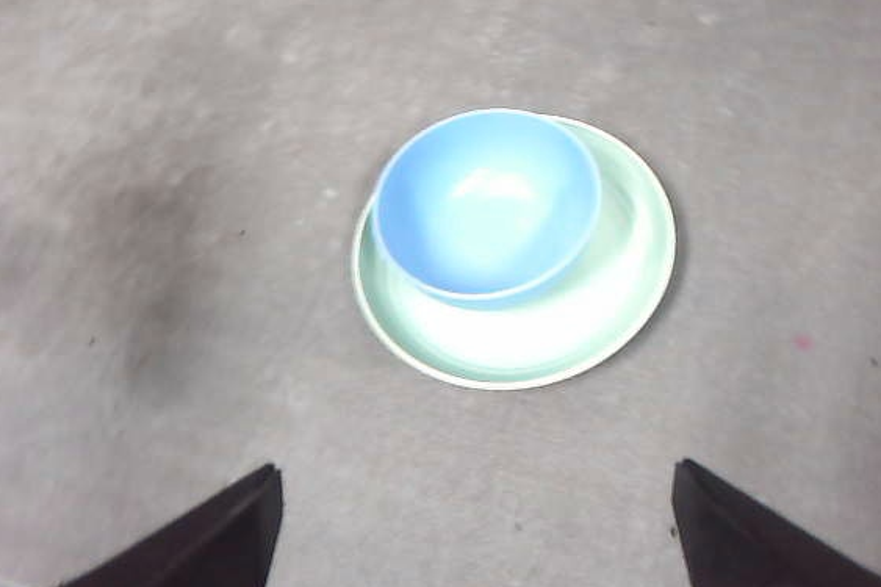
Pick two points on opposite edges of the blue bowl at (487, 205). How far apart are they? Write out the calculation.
True size ≈ 13.2 cm
Edges: (413, 277), (563, 128)
Size in pixels = √((563 - 413)² + (277 - 128)²) = 211 px
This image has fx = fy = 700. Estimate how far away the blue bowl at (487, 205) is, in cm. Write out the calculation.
Distance from the camera = focal length × true size / size in pixels = 700 × 13.2 / 211 = 43.8 cm
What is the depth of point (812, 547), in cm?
9.1
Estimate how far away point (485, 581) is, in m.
0.38
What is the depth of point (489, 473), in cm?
40.1
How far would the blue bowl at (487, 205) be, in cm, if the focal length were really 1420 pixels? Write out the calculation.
Distance from the camera = focal length × true size / size in pixels = 1420 × 13.2 / 211 = 88.8 cm
